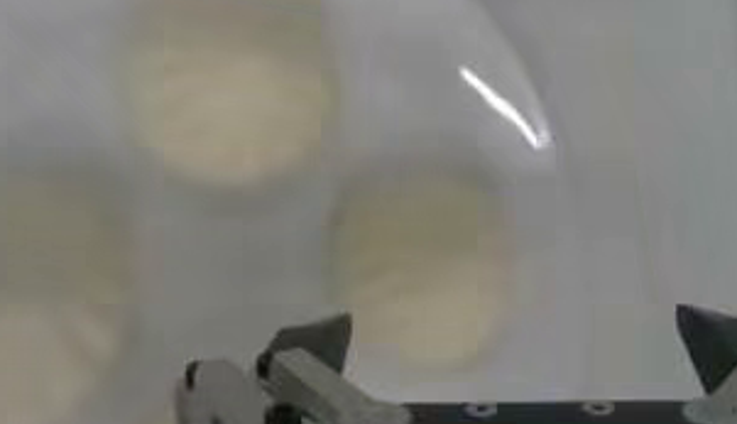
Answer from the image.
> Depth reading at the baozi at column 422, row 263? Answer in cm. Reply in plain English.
Somewhere near 34.8 centimetres.
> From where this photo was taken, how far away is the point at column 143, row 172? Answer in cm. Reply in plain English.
The depth is 30.7 centimetres.
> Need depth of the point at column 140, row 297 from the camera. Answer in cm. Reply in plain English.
Somewhere near 30.5 centimetres.
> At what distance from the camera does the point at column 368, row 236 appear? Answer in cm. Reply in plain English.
The point at column 368, row 236 sits about 34.0 centimetres away.
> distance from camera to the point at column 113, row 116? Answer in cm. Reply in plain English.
It's 30.3 centimetres away.
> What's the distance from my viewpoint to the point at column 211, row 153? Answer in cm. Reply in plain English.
It's 31.7 centimetres away.
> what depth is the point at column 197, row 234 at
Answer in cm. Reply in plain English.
Roughly 31.4 centimetres.
